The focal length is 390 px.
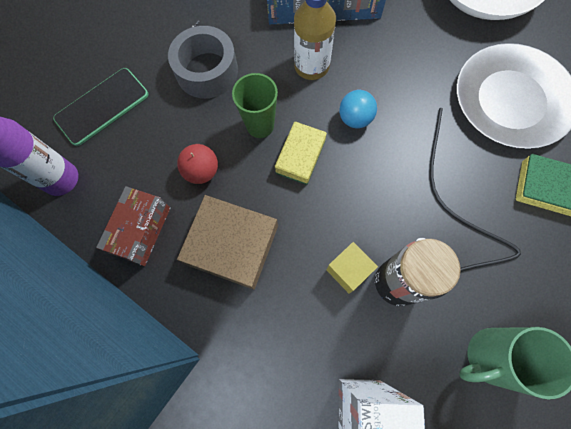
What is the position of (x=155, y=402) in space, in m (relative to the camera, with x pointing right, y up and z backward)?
(-0.154, -0.222, -0.468)

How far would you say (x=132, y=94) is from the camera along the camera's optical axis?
67.6 centimetres

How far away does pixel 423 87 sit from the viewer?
2.219ft

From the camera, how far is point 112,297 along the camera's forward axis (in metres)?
0.519

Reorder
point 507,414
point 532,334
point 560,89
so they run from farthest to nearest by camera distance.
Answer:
point 560,89 > point 507,414 > point 532,334

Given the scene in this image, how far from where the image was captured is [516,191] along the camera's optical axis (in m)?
0.620

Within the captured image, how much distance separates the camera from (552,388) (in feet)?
1.501

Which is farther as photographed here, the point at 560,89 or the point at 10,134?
the point at 560,89

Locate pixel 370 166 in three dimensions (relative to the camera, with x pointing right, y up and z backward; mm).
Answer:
(138, 78, -638)

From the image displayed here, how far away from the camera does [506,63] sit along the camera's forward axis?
0.676 meters

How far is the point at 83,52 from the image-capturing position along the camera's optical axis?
0.713 metres

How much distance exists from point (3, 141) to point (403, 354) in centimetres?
59.6

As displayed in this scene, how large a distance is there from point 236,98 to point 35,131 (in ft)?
1.192

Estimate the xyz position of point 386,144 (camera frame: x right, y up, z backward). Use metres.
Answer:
(0.166, 0.114, -0.648)

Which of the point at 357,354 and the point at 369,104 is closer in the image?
the point at 357,354

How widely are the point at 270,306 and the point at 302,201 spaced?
169 millimetres

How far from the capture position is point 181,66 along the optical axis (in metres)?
0.643

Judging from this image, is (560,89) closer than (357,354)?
No

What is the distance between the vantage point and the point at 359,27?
715mm

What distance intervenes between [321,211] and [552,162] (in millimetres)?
361

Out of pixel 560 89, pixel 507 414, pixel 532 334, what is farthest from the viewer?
pixel 560 89

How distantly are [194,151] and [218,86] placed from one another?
0.453ft

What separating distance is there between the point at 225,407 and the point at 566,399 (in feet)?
1.521
